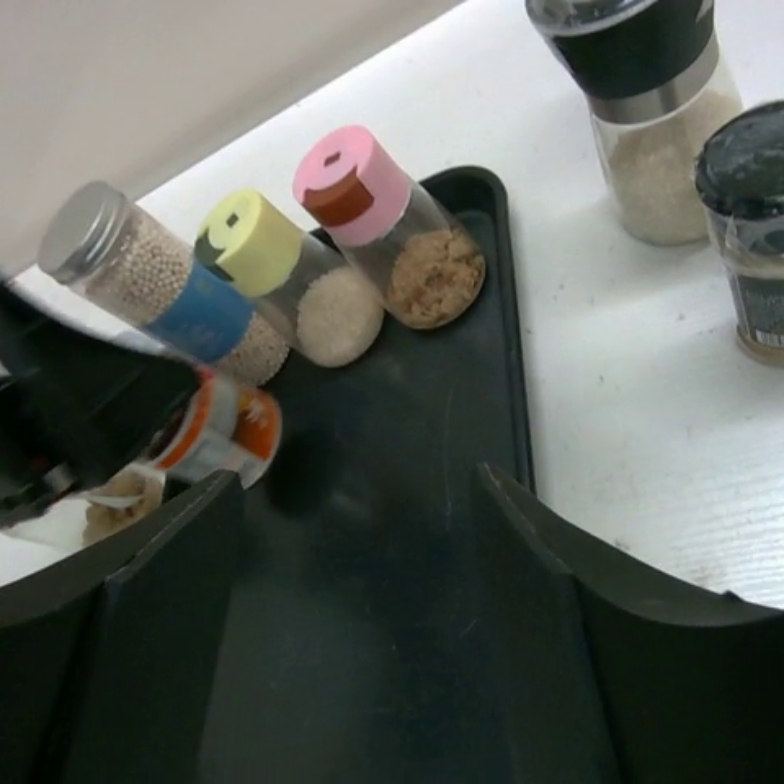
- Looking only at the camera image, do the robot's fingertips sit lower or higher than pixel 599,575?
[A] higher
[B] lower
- A
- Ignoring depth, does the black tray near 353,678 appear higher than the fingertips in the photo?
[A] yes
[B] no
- B
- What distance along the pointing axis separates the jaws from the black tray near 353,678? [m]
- 0.013 metres
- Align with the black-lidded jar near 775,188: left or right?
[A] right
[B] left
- A
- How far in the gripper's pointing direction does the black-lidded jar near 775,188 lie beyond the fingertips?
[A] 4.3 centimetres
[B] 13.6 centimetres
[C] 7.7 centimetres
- C
